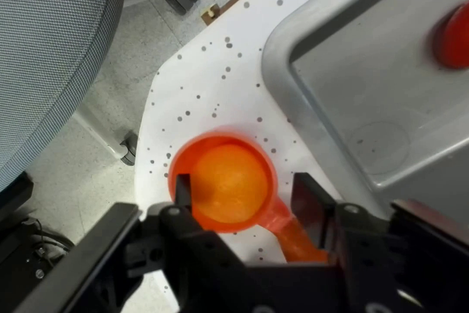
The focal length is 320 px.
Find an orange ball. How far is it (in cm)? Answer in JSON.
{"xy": [229, 187], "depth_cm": 18.1}
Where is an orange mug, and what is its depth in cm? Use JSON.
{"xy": [272, 216], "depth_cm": 18.6}
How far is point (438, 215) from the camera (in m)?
0.119
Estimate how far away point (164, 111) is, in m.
0.207
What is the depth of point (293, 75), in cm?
18.5
